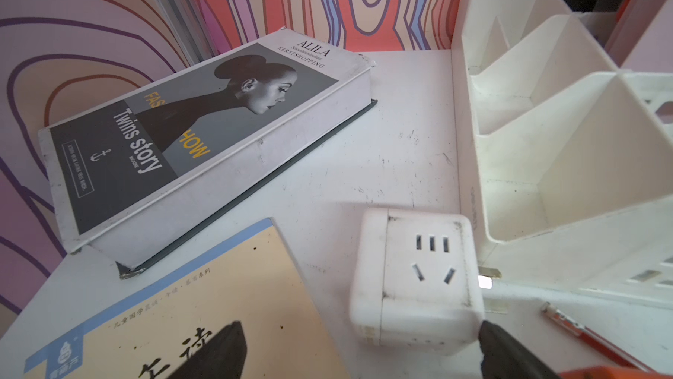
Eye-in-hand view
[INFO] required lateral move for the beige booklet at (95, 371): Left
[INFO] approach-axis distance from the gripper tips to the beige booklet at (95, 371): 1.0 in
